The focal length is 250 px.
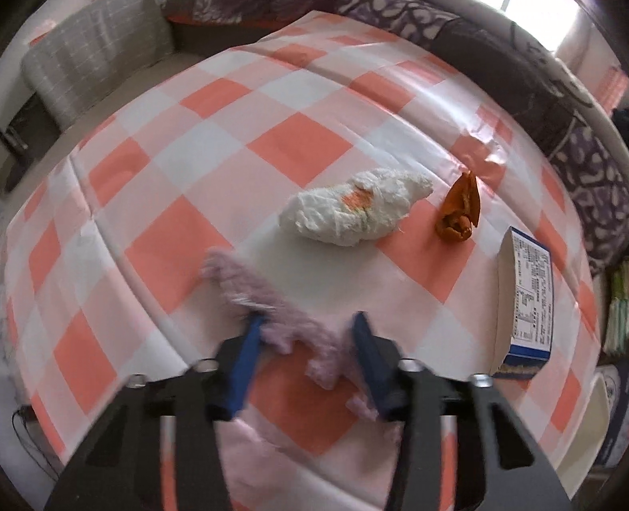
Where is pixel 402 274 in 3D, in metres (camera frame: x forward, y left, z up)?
(0.139, -0.052, -0.011)

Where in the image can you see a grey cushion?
(93, 61)

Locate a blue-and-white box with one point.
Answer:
(525, 297)

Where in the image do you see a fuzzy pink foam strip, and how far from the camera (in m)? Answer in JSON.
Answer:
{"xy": [273, 306], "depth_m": 0.124}

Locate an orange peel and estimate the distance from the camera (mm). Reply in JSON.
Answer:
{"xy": [459, 212], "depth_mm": 143}

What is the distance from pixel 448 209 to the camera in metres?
0.146

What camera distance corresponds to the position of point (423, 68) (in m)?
0.242

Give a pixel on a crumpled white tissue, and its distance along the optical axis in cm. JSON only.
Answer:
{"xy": [353, 210], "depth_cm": 12.3}

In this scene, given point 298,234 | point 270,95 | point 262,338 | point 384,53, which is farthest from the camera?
point 384,53

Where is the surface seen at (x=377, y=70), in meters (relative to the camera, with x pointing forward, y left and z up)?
(0.213, -0.072, 0.208)

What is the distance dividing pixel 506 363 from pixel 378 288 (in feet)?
0.333

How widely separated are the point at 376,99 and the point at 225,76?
16.2 cm

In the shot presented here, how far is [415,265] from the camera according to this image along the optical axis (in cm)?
14.2

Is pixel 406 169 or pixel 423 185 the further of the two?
pixel 406 169

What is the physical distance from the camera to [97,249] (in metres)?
0.128

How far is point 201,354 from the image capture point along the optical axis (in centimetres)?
11.4

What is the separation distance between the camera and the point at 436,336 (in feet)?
0.416

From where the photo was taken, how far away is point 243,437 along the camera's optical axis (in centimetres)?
9.9

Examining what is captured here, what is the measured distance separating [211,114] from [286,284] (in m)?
0.166

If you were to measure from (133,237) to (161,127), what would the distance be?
0.114 m

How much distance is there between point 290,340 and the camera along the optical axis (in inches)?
4.68

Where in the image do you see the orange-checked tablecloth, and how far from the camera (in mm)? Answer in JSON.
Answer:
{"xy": [297, 138], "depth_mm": 171}

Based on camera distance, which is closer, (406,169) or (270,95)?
(406,169)
